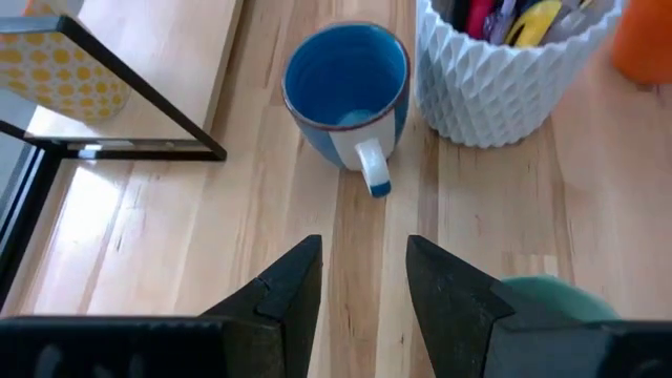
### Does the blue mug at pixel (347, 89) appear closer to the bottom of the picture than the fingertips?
No.

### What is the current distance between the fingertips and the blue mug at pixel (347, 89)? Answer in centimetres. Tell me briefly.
My estimate: 20.3 cm.

